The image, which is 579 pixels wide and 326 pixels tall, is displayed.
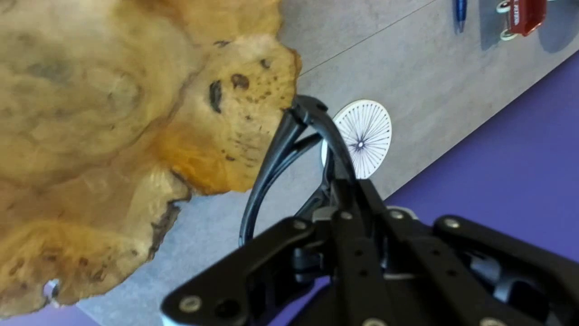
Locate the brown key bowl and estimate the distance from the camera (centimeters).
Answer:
(113, 113), 24.1 centimeters

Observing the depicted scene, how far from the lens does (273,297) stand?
0.107m

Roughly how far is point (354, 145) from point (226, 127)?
0.172m

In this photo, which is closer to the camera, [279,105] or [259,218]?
[279,105]

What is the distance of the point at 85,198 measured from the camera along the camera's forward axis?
23.8cm

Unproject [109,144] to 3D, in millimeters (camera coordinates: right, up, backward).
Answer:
(-134, 15, -244)

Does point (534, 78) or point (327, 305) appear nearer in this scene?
point (327, 305)

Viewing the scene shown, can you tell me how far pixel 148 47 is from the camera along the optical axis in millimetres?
235

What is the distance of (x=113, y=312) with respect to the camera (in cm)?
30.5

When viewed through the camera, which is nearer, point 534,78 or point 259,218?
point 259,218

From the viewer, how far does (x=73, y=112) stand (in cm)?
22.8

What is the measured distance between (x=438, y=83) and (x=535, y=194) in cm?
19.3

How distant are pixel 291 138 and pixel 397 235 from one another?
0.259ft

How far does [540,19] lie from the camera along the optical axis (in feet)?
1.440

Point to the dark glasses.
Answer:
(312, 110)

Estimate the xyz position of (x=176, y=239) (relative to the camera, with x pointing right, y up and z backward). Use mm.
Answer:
(-109, -71, -313)

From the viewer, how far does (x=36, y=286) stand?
0.215 m

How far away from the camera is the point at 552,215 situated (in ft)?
1.342

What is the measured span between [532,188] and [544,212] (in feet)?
0.133
